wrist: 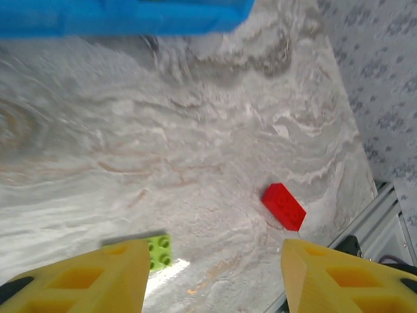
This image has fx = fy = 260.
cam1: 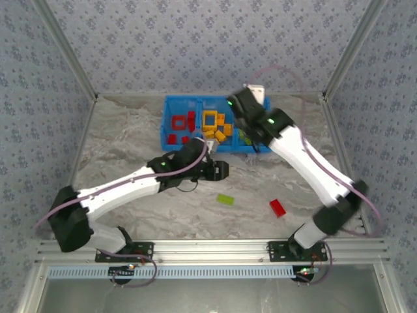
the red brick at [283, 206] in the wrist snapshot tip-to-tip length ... 0.070 m.
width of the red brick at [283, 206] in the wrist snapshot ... 0.037 m.
